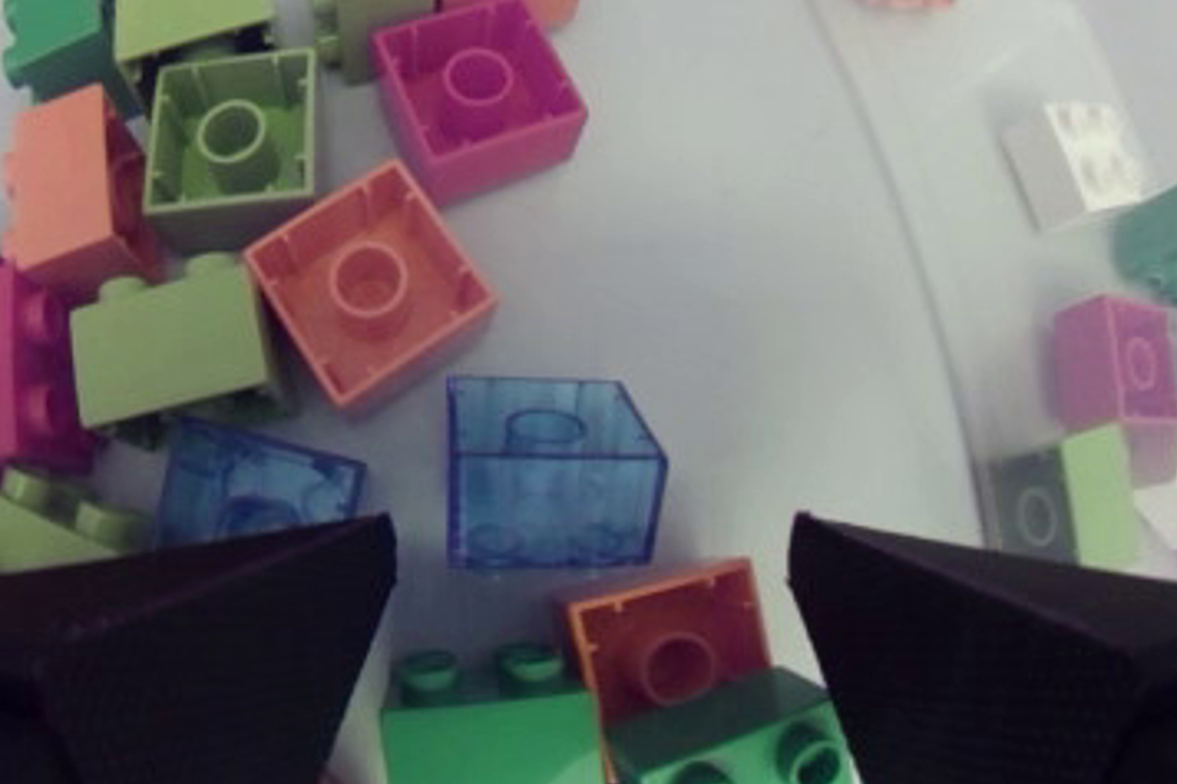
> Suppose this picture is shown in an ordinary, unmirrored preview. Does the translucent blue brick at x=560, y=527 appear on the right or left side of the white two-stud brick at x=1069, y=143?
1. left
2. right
1
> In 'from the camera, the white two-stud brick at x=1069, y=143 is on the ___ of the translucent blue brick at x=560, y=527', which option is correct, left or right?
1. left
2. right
2
